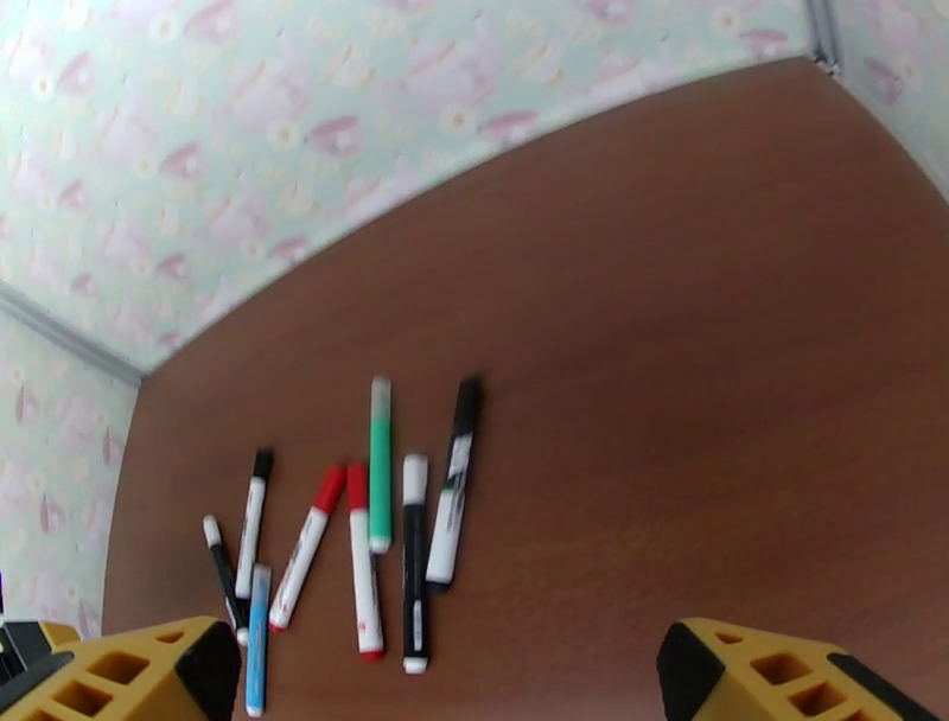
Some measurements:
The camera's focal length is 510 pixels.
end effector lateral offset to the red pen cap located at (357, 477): Left: 3 inches.
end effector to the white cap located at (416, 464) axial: 9 inches.
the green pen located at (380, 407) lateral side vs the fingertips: Left.
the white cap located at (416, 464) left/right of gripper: Left.
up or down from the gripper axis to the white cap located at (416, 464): Down.
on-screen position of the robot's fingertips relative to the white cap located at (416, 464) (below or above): Below.
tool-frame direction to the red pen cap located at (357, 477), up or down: Down.
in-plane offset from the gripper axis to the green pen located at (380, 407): Left: 3 inches, down: 4 inches.
